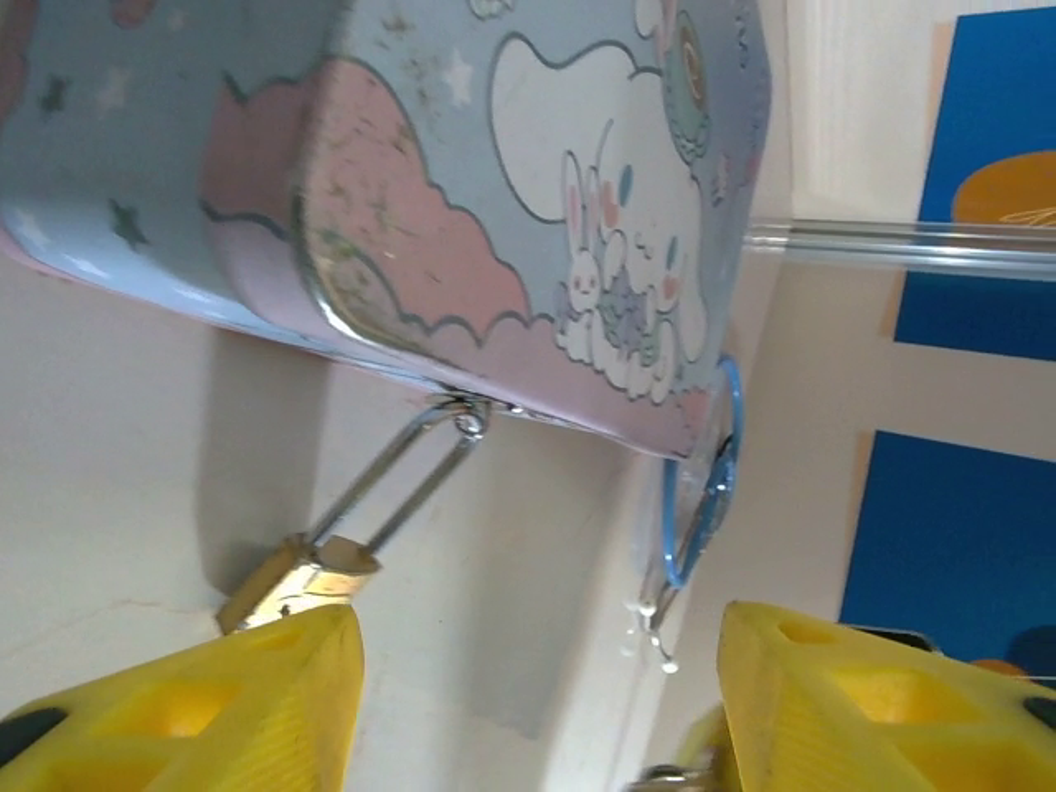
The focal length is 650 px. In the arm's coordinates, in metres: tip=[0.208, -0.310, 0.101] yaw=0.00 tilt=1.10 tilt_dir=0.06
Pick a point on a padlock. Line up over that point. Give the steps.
Padlock: pixel (292, 584)
Spot straight below the gripper: (163, 498)
Gap right in the picture ≈ 0.012 m
Gap up in the picture ≈ -0.023 m
Picture right, in the arm's axes = (cos(yaw), sin(yaw)) = (cos(0.00), sin(0.00)) = (1.000, 0.000)
Picture up, in the arm's axes = (-sin(yaw), cos(yaw)) = (0.000, 1.000)
Move = gap right × picture right + gap up × picture up = 0.012 × (1.000, 0.000) + (-0.023) × (0.000, 1.000) = (0.012, -0.023) m
New position = tip + move = (0.208, -0.310) + (0.012, -0.023) = (0.220, -0.333) m
Distance to move = √(0.012² + (-0.023)²) = 0.026 m
Lined up before the move (within 0.02 m)? 0.026 ≥ 0.02, so no
